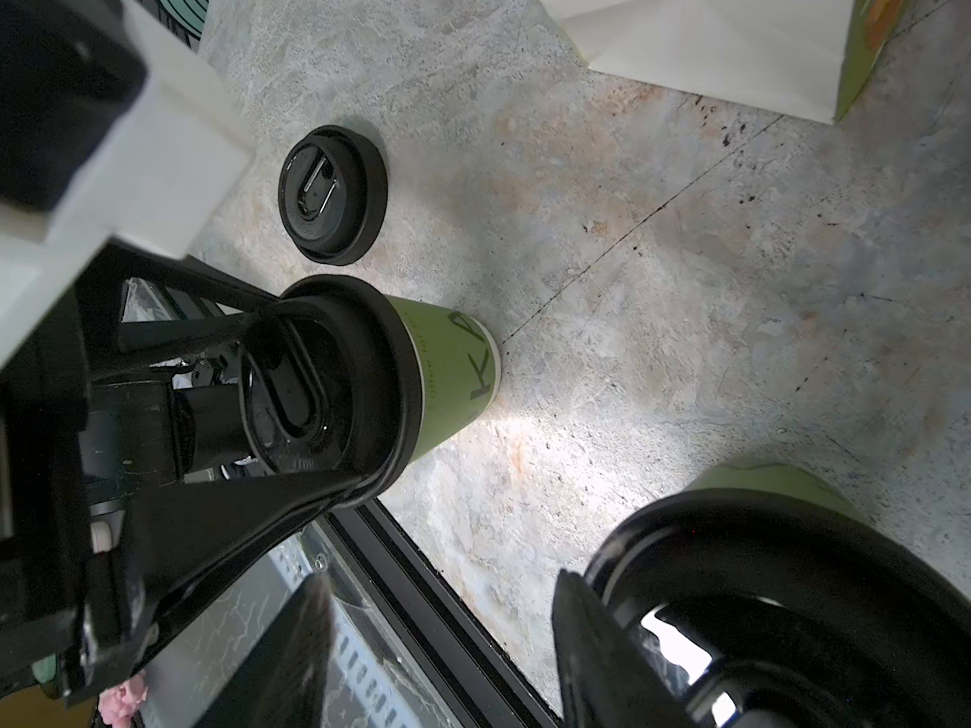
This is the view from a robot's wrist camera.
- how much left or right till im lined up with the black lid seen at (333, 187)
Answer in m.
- 0.066 metres to the left
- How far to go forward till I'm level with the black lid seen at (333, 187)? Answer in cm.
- Around 25.0 centimetres
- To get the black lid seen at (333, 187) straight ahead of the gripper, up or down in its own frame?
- Up
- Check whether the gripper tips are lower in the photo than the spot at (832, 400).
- Yes
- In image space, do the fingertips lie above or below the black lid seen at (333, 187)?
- Below
